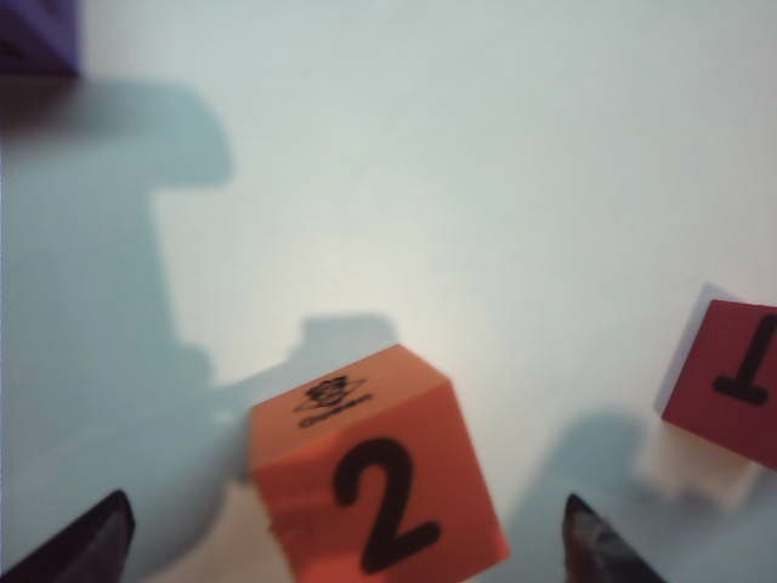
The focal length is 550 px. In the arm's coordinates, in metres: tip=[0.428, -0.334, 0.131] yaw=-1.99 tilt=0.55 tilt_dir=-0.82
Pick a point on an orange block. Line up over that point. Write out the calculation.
Orange block: at (366, 470)
Where the gripper would land: (324, 454)
Offset right in the image ≈ 0.011 m
Offset up in the image ≈ -0.004 m
Image right, in the arm's axes = (cos(yaw), sin(yaw)) = (cos(-1.99), sin(-1.99)) = (-0.407, -0.913)
Image up, in the arm's axes = (-sin(yaw), cos(yaw)) = (0.913, -0.407)
Move = offset right × image right + offset up × image up = 0.011 × (-0.407, -0.913) + (-0.004) × (0.913, -0.407) = (-0.008, -0.008) m
New position = tip + move = (0.428, -0.334) + (-0.008, -0.008) = (0.420, -0.342) m
Length of the move = √((-0.008)² + (-0.008)²) = 0.011 m
Lined up before moving (within 0.02 m)? 0.011 < 0.02, so yes
